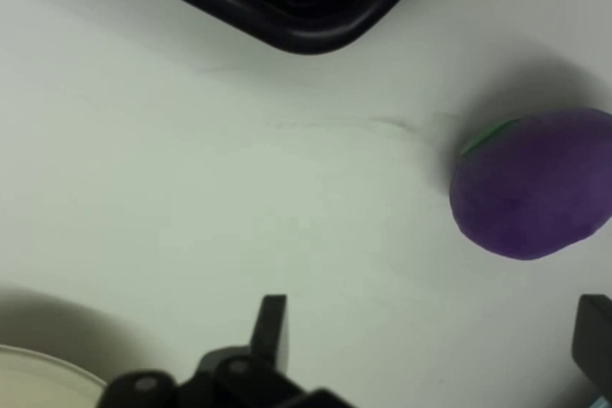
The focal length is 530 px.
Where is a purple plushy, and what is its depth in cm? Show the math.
Pixel: (549, 175)
Edges: (521, 118), (577, 242)
Size in the image = √((577 − 521)² + (242 − 118)²) = 136 px
True size ≈ 6.2 cm
Distance = focal length × true size / size in the image = 530 × 6.2 / 136 = 24.2 cm
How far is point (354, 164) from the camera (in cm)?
27.7
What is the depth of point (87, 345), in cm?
31.1
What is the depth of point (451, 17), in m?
0.25
